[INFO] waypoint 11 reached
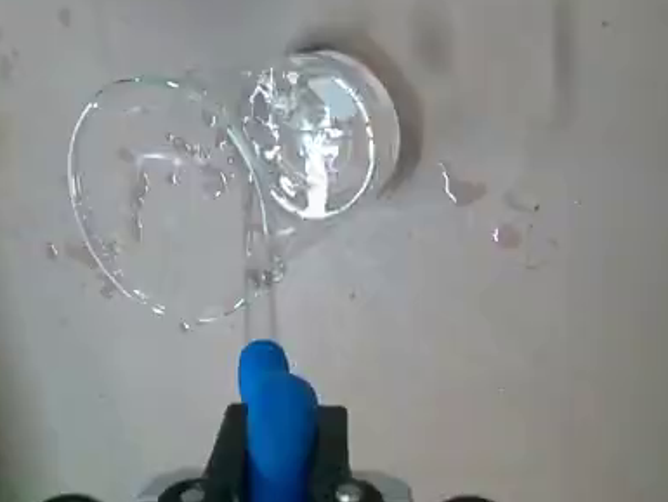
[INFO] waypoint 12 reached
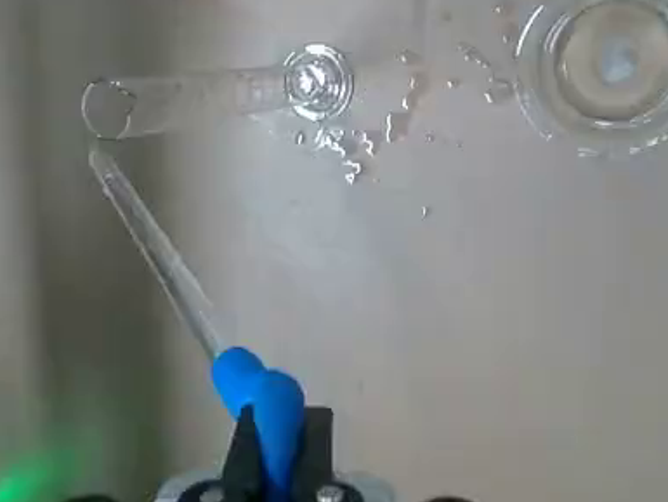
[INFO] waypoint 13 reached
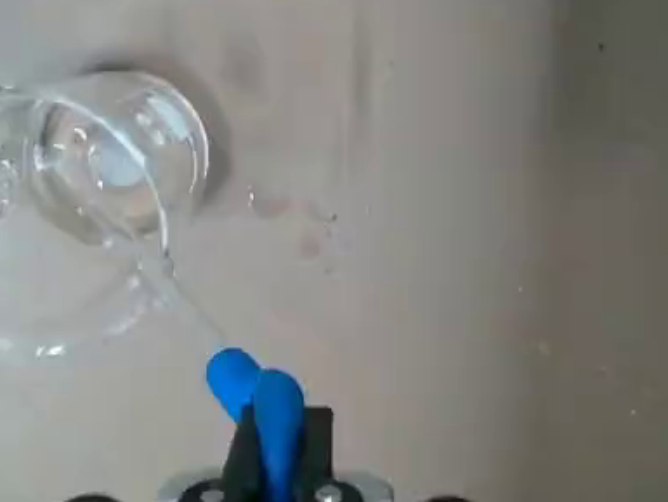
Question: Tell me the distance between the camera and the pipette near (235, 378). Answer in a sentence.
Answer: Relative to the camera, the pipette near (235, 378) sits at a depth of 17.8 cm.

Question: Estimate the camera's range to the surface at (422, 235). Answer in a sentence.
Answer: In camera coordinates, the surface at (422, 235) has a depth of 35.0 cm.

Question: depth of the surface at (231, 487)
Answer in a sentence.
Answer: From where the picture was taken, the surface at (231, 487) is about 11.6 cm away.

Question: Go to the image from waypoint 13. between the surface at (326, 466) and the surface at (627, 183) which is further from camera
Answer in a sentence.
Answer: In terms of distance to the camera, between the surface at (326, 466) and the surface at (627, 183) the larger belongs to the surface at (627, 183).

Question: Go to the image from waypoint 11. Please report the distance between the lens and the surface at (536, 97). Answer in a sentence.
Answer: The depth at the surface at (536, 97) is 27.9 cm.

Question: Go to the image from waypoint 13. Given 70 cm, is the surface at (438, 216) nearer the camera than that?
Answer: Yes.

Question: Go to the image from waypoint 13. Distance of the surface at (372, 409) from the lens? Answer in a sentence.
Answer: The z-distance from the camera to the surface at (372, 409) is 38.3 cm.

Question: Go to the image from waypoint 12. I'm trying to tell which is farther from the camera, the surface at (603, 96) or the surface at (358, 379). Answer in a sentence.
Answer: For the surface at (603, 96) versus the surface at (358, 379), the deeper object is the surface at (358, 379).

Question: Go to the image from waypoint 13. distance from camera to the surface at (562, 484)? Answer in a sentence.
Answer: As far as I can tell, the surface at (562, 484) is 40.5 cm from the camera.

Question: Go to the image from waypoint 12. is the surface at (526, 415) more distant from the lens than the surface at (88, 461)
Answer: No.

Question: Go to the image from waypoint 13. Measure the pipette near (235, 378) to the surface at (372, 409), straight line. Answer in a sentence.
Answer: In the real scene, the pipette near (235, 378) and the surface at (372, 409) are separated by 21.7 cm, point to point.

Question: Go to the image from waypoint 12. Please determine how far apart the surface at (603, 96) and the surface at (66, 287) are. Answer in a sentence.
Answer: As the crow flies, the surface at (603, 96) to the surface at (66, 287) is 54.5 cm.

